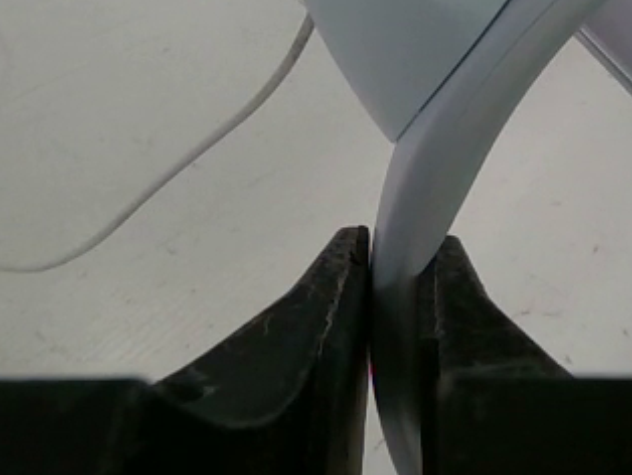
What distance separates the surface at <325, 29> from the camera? Roughly 5.0 inches
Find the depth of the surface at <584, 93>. Roughly 21.4 inches
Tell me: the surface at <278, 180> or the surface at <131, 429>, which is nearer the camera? The surface at <131, 429>
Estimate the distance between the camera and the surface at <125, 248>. Roughly 14.3 inches
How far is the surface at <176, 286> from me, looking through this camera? Roughly 14.4 inches
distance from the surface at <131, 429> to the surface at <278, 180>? Roughly 14.6 inches
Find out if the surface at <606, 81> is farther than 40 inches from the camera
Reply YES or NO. NO
